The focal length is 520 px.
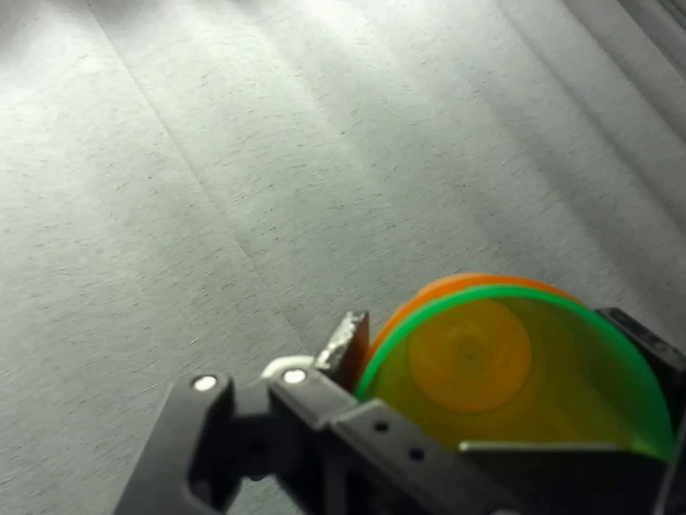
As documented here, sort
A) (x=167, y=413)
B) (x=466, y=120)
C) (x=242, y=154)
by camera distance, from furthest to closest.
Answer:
1. (x=466, y=120)
2. (x=242, y=154)
3. (x=167, y=413)

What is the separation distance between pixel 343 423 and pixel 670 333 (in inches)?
60.85

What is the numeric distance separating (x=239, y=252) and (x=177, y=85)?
0.480 m

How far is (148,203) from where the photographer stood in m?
1.175

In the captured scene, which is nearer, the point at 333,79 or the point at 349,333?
the point at 349,333

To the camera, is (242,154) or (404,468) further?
(242,154)

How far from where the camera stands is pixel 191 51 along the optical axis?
4.510 ft

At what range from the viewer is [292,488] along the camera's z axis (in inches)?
4.48

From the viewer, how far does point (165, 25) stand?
4.544 ft

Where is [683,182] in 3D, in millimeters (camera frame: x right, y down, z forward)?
(1039, -230, 1542)

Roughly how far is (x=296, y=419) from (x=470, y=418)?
2.71 inches

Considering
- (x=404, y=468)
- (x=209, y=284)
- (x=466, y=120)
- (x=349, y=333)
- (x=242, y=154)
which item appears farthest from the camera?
(x=466, y=120)

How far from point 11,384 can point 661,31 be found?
6.957 feet

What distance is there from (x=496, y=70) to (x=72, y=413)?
1.411 meters

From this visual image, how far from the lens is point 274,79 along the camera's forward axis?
1402 millimetres

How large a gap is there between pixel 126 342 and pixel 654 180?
1.499 m

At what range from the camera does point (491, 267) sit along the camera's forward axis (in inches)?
51.61

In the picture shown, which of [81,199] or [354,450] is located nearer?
[354,450]

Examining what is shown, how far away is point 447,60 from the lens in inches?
61.13

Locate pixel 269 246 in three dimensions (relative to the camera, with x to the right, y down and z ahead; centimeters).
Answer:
(-16.4, -2.5, 119.7)

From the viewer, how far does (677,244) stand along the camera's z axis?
4.814 feet

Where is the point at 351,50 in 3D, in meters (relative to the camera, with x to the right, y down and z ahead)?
(0.025, -0.589, 1.496)

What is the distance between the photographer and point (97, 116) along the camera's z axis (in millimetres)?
1235
